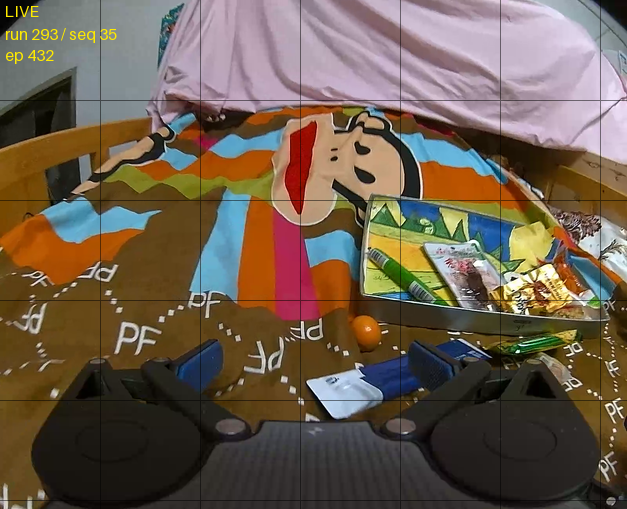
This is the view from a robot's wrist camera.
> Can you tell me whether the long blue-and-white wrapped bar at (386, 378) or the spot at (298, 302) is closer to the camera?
The long blue-and-white wrapped bar at (386, 378)
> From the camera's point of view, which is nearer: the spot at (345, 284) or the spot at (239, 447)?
The spot at (239, 447)
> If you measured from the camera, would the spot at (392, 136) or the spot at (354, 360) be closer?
The spot at (354, 360)
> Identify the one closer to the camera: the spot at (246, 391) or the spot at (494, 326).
The spot at (246, 391)
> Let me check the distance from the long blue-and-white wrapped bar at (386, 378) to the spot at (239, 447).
162mm
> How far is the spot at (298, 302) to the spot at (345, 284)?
48mm
